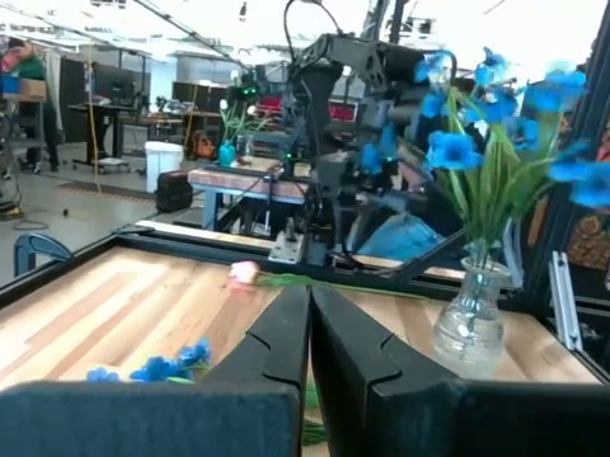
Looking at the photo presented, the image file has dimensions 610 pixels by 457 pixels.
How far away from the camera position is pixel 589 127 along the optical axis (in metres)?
0.630

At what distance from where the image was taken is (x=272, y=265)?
71.4 cm

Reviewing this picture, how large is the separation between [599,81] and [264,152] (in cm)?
184.8

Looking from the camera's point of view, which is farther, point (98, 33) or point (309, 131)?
point (98, 33)

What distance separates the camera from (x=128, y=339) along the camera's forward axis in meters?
0.450

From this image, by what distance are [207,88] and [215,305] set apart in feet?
15.535

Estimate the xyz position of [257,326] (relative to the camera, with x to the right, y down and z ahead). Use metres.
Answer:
(-0.009, 0.018, 0.077)

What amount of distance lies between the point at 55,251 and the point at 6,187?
422.5 centimetres

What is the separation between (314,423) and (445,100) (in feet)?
1.180

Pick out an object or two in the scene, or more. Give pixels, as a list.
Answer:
- clear glass vase (473, 312)

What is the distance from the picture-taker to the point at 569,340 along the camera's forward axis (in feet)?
1.984

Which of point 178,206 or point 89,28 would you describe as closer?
point 178,206

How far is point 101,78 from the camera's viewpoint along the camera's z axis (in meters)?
4.710

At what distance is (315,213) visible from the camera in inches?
27.36

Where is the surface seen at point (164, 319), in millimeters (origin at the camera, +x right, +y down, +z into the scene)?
(-178, 115, 506)

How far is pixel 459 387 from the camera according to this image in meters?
0.039

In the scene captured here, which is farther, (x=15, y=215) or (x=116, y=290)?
(x=15, y=215)

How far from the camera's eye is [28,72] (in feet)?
13.657
